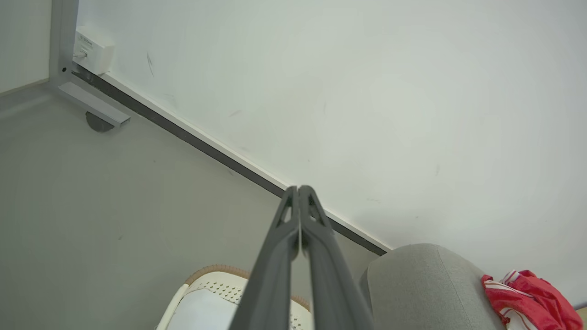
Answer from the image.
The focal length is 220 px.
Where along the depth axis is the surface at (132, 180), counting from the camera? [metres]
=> 0.548 metres.
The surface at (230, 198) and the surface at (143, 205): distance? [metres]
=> 0.237 metres.
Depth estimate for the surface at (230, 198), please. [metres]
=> 0.701 metres.
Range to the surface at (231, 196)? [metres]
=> 0.711 metres.
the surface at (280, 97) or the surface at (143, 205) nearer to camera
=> The surface at (143, 205).
